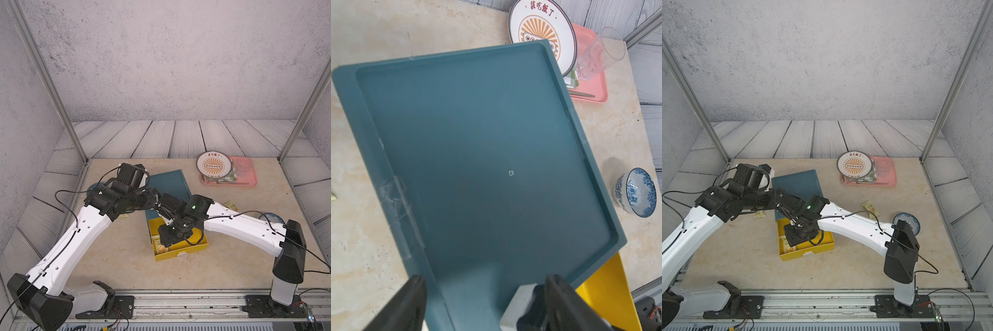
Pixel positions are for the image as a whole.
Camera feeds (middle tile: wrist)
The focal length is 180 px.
What's the approach-axis offset to the blue case at pixel (x=481, y=143) from the fingertips (cm)? Just the number. -> 7.4
Gripper aimed at the blue case at pixel (x=481, y=143), within 2.4 cm? Answer yes or no. -> No
